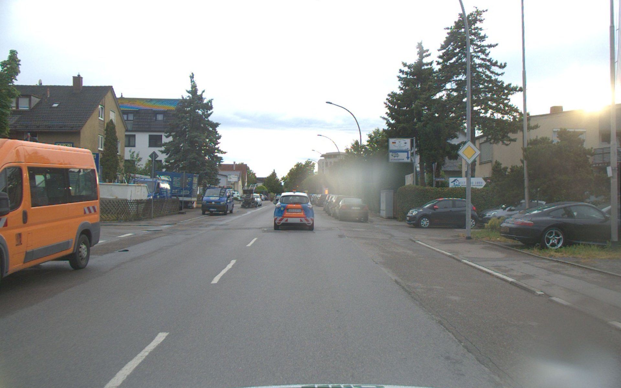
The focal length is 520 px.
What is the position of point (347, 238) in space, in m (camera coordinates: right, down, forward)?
(1.15, 1.59, 18.52)

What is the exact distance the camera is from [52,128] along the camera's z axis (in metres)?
42.7

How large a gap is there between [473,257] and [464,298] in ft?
18.0

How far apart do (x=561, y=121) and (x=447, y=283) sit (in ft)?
96.6

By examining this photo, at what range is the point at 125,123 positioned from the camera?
54.1 metres

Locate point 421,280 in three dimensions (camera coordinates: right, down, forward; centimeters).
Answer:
(195, 156, 955)

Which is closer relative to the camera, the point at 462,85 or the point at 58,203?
the point at 58,203

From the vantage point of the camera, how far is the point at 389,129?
1558 inches

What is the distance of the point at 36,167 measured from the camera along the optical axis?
9216mm

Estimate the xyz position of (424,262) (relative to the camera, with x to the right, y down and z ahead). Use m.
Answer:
(2.55, 1.59, 12.21)

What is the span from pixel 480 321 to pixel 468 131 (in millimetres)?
28058

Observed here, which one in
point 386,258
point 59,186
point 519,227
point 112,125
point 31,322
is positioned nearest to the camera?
point 31,322

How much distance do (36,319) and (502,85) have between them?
29.6 metres

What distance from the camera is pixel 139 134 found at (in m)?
60.4

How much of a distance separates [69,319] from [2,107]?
1526 centimetres

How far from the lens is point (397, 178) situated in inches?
1364

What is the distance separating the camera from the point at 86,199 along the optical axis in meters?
11.1

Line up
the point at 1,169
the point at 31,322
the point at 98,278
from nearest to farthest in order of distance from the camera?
the point at 31,322 → the point at 1,169 → the point at 98,278

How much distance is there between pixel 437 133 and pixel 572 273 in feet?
70.2

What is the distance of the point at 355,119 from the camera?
51034mm

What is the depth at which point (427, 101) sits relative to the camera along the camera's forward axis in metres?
32.8

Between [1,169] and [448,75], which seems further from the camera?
[448,75]

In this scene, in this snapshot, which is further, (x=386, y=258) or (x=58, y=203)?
(x=386, y=258)
